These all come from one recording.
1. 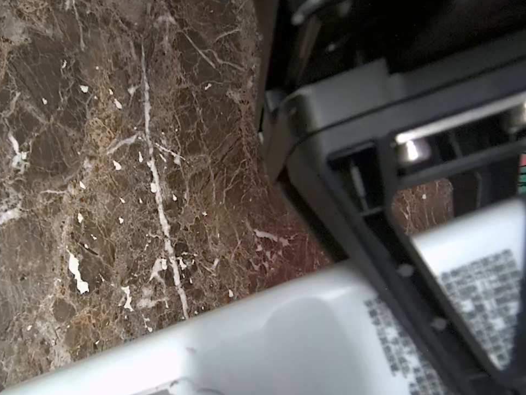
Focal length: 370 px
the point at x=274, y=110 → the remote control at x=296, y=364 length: 7.2 cm
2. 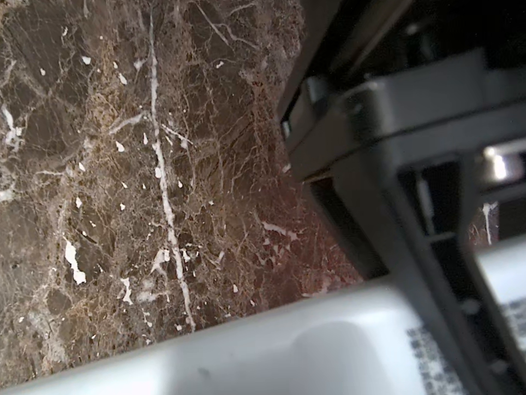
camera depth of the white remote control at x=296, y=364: 9.0 cm
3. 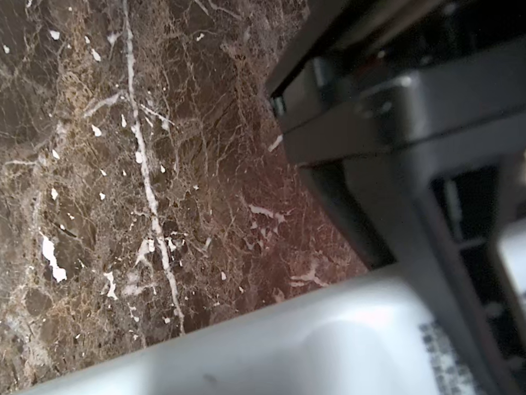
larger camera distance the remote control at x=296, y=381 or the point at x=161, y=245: the point at x=161, y=245
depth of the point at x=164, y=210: 27.8 cm
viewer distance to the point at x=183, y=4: 32.7 cm
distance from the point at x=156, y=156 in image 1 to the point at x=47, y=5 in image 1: 15.6 cm
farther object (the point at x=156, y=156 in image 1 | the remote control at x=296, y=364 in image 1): the point at x=156, y=156 in image 1
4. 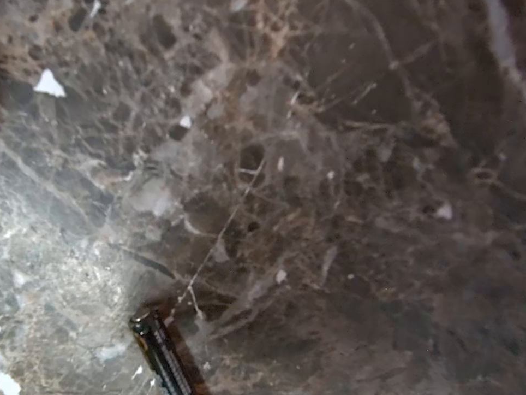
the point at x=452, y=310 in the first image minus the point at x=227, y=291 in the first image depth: -21.5 cm
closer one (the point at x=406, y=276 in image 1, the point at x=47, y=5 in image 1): the point at x=406, y=276 in image 1
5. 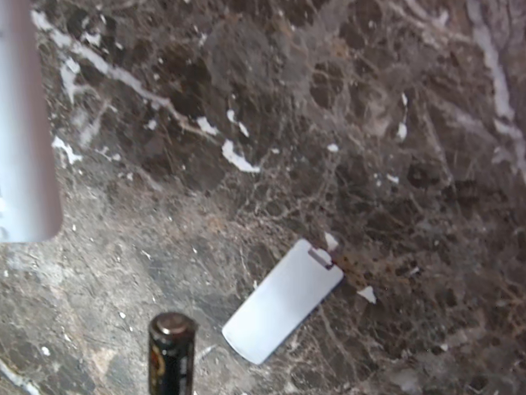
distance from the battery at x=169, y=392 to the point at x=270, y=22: 16.6 cm
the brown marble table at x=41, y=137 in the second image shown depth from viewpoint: 24.6 cm
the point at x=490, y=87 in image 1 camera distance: 10.1 cm
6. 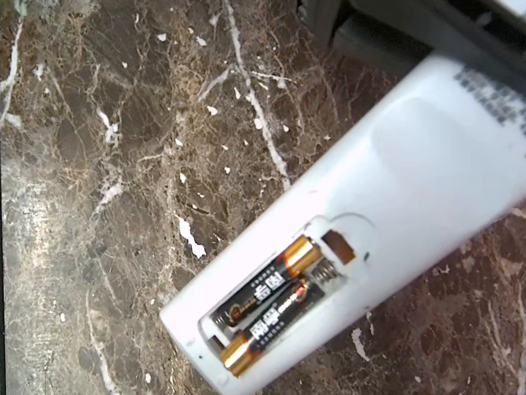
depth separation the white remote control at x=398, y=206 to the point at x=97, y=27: 15.5 cm
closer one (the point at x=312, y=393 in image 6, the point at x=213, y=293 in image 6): the point at x=213, y=293 in image 6
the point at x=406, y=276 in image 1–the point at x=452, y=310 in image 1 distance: 1.4 cm
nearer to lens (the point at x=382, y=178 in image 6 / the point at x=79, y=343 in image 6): the point at x=382, y=178 in image 6
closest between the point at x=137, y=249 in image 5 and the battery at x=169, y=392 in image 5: the battery at x=169, y=392 in image 5
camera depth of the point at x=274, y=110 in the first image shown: 12.2 cm
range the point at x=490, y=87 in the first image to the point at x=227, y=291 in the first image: 25.8 cm
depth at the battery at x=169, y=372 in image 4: 10.3 cm
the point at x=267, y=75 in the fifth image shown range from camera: 19.1 cm
